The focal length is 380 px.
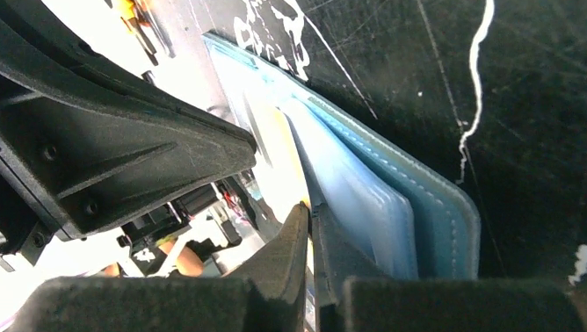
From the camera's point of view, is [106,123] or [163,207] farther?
[163,207]

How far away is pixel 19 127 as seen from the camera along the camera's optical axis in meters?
0.139

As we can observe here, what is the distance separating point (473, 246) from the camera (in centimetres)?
7.5

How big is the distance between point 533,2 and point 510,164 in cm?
2.7

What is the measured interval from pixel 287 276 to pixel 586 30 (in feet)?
0.208

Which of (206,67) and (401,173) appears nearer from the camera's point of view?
(401,173)

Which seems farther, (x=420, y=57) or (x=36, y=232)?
(x=36, y=232)

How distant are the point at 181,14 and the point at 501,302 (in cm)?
21.4

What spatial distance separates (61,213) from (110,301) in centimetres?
14.3

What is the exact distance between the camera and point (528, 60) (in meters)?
0.048

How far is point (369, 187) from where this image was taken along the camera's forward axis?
90 millimetres

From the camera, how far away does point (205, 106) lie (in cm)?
30.3

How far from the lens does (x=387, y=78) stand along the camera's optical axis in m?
0.079

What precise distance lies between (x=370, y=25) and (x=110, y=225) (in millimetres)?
141

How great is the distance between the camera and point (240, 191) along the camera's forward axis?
46.6 cm

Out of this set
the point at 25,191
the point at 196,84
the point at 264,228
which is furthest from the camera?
the point at 264,228

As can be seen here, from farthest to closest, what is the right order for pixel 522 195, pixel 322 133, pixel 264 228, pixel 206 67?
pixel 264 228 → pixel 206 67 → pixel 322 133 → pixel 522 195

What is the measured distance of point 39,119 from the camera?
0.145m

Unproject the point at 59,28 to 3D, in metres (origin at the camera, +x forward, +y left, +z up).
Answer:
(0.155, 0.092, 0.055)

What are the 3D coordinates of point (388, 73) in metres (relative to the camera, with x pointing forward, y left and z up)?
(0.077, -0.020, 0.019)

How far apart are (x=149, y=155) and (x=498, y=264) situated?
13.5cm

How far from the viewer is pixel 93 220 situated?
6.59 inches

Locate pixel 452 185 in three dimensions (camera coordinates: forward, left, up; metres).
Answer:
(0.074, -0.032, -0.004)
